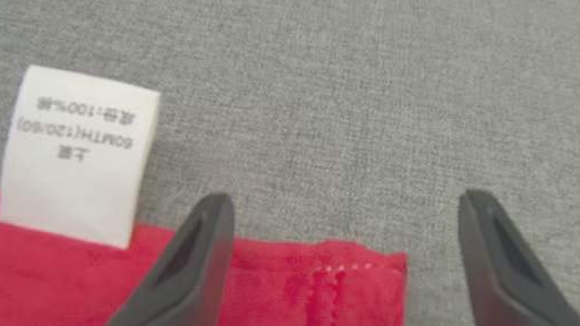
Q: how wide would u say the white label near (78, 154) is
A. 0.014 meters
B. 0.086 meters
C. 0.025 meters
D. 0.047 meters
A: C
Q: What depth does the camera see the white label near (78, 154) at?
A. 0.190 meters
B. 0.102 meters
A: B
